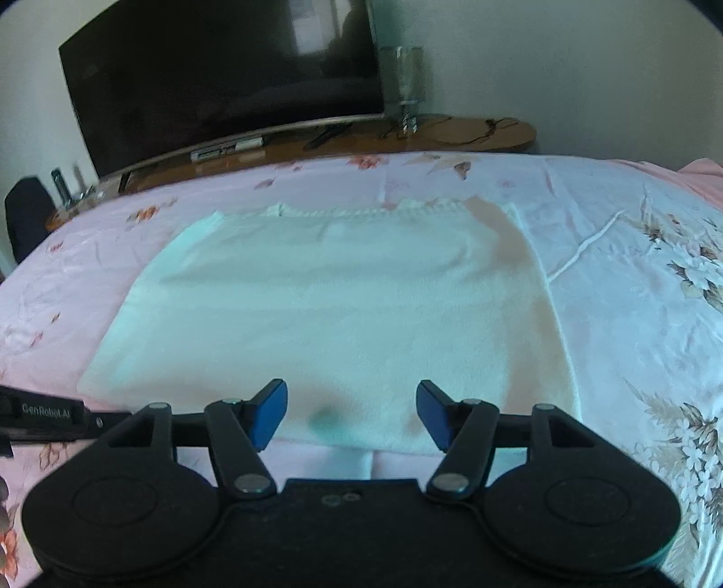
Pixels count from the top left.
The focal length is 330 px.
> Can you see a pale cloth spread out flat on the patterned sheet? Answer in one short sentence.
Yes, a pale cloth is lying flat on the patterned sheet.
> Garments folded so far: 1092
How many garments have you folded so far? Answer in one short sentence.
I have folded 1092 garments so far.
> Where along the depth axis is point [254, 314], counting from the camera (inches)? Round it.
10 inches
> Which object has the greater depth, point [516, 314] or point [471, 546]?
point [516, 314]
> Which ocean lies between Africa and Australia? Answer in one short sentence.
The Indian Ocean lies between Africa and Australia.
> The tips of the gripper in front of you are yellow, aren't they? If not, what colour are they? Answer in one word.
Blue
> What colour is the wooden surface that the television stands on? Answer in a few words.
It is brown.
> distance camera the pale white knitted garment at [326, 311]
In inches, please. Round it.
10 inches
> Which one is more in the foreground, the pink floral bedsheet at [633, 253] or point [356, 187]?
the pink floral bedsheet at [633, 253]
